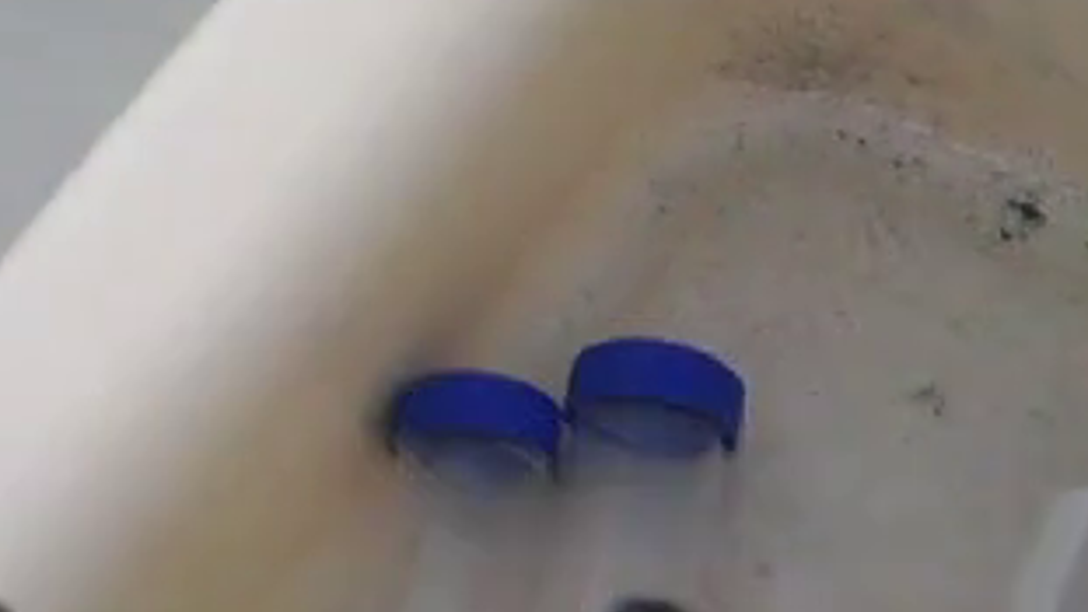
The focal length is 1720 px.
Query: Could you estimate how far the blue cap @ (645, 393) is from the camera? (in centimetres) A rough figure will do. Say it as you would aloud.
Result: Thirty-five centimetres
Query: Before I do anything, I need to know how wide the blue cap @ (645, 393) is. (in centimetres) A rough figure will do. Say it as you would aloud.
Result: Four centimetres
